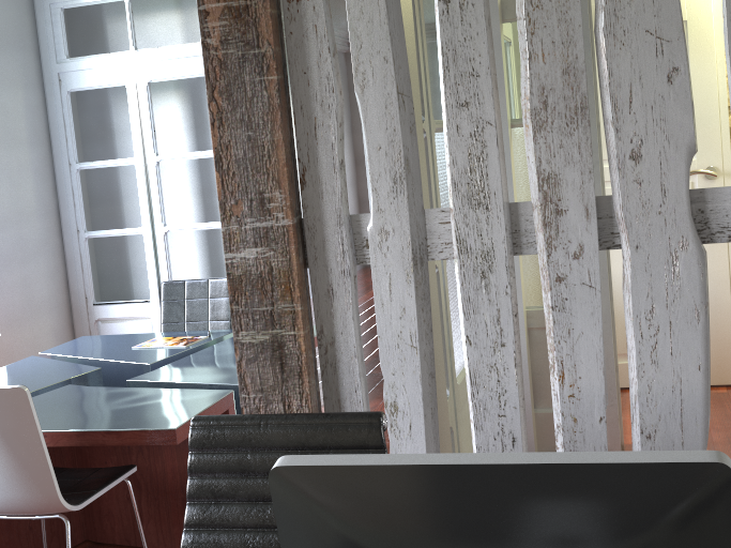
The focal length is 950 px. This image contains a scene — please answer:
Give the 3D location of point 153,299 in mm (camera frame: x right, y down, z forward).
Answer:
(-1309, 152, 5950)

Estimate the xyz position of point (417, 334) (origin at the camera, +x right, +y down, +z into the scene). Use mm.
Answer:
(121, 138, 2180)

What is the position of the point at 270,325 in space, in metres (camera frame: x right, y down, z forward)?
(-0.22, 0.12, 2.23)

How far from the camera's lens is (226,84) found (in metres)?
2.17

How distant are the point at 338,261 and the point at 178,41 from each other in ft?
13.9

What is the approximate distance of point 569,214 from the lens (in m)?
2.04

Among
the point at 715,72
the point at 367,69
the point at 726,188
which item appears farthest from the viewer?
the point at 715,72

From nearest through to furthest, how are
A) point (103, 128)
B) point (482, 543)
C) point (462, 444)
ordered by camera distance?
point (482, 543), point (462, 444), point (103, 128)

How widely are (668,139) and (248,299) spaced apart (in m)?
1.01

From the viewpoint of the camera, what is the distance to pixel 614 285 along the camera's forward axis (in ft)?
17.9

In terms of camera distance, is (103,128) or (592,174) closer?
(592,174)

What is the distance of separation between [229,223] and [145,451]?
1963 mm

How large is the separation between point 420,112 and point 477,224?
544 millimetres

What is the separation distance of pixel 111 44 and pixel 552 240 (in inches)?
189

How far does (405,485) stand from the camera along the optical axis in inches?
39.4

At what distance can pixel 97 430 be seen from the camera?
3370mm

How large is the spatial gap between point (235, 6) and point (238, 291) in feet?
2.15

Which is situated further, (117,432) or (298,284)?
(117,432)

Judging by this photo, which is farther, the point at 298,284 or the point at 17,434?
the point at 17,434

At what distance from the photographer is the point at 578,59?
6.51ft

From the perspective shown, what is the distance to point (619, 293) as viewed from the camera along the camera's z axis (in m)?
5.46

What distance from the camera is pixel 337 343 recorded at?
7.33 ft

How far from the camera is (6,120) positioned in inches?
221
